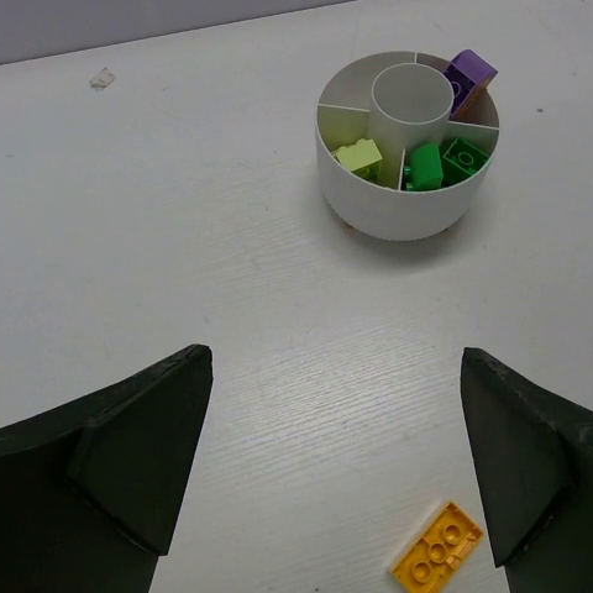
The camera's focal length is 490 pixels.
Reading the image from right to left, which do you come to first, the lime brick located at (358,156) or the purple brick located at (471,77)? Return JSON.

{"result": "the purple brick"}

Which direction, left or right, should a viewer glance to move from the purple brick located at (471,77) over to the lime brick located at (358,156) in this picture? Return JSON.

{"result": "left"}

